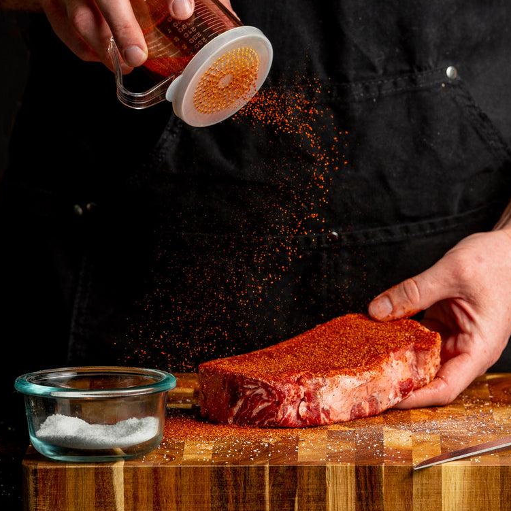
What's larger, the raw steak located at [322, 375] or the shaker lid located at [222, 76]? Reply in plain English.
Taking the raw steak located at [322, 375] and the shaker lid located at [222, 76] at their real sizes, the bigger is the raw steak.
